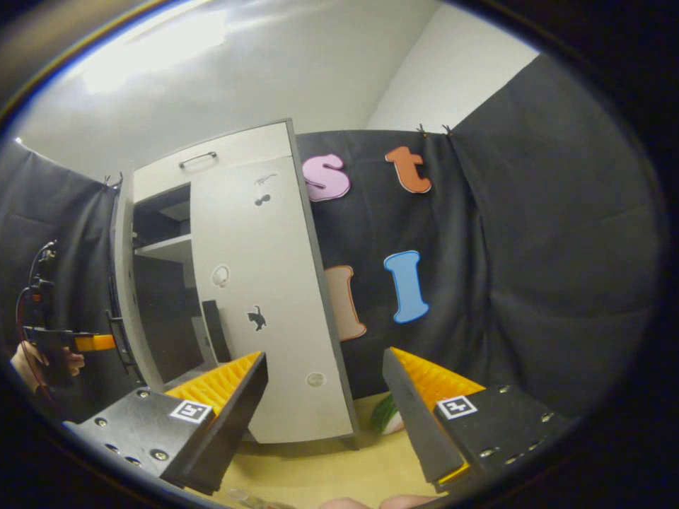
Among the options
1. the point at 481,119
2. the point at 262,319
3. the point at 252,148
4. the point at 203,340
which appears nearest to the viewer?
the point at 262,319

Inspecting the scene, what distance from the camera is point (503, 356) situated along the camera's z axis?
0.766m

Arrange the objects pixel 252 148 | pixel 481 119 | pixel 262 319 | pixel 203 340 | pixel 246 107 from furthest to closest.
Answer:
pixel 246 107
pixel 481 119
pixel 203 340
pixel 252 148
pixel 262 319

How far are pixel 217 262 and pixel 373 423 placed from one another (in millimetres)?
755

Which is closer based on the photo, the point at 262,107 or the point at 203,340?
the point at 203,340

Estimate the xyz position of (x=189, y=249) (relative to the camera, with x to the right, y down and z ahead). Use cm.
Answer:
(-41.9, -1.9, 53.7)

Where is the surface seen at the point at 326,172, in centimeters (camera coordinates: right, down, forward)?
(-4.8, -37.8, 86.4)

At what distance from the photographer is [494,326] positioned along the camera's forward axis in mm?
851

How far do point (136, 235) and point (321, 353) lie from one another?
1.945 feet

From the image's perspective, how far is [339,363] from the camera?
0.411 m

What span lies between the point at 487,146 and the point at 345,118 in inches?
73.29

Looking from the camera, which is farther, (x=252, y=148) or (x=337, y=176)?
(x=337, y=176)

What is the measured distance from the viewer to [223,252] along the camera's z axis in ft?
1.446

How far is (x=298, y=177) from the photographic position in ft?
1.594

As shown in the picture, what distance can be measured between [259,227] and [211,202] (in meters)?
0.150

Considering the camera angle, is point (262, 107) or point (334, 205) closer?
point (334, 205)

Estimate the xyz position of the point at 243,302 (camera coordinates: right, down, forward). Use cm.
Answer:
(-19.5, 11.1, 42.5)

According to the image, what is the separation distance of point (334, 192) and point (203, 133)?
2.042 metres

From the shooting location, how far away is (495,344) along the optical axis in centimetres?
82.4

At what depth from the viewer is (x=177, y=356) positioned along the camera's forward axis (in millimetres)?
498

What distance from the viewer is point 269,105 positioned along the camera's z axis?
170.3 cm

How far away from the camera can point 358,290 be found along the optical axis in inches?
32.39

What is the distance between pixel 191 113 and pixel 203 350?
2.335 m
